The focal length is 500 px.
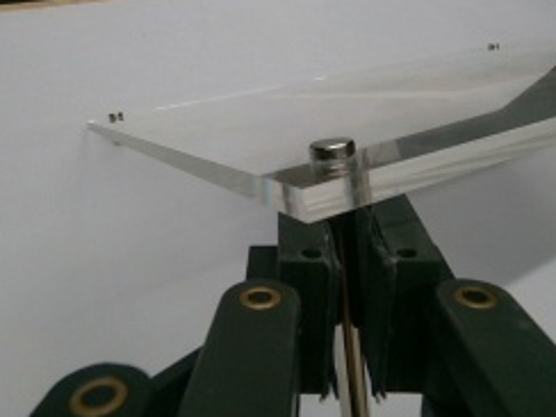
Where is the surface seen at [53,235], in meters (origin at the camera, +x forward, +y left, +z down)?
(0.223, 0.101, 0.012)

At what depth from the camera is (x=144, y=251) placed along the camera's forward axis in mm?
223

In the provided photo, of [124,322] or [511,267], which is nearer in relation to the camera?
[124,322]

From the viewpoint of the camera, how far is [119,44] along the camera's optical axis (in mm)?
349

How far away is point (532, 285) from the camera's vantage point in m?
0.23

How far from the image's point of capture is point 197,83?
1.064 feet

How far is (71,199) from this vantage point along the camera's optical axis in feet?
0.79

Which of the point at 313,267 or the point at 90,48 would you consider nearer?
the point at 313,267

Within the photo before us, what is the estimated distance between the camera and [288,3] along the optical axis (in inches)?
16.99

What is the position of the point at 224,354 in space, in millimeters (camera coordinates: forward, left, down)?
(63, 7, 18)

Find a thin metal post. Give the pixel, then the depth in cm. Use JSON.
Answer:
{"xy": [354, 372], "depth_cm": 9.4}

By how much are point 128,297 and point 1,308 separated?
48mm

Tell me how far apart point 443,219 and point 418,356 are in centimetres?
19.0

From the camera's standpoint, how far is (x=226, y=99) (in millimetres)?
315

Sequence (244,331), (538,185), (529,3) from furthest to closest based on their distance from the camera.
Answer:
(529,3) > (538,185) > (244,331)

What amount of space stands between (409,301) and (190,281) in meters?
0.15

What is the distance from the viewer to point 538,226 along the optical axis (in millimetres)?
264

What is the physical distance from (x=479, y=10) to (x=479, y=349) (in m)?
0.50
